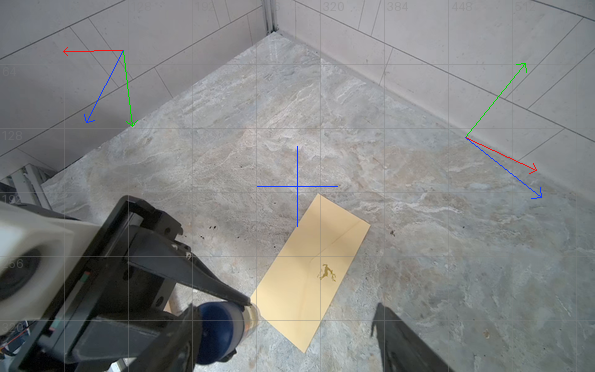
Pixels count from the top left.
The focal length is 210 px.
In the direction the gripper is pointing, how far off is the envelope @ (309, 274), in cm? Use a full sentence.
Counting only the direction the gripper points, the envelope @ (309, 274) is ahead of the jaw tips by 19.6 cm.

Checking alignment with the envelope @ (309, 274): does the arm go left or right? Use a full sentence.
For alignment with the envelope @ (309, 274), the direction of travel is right.

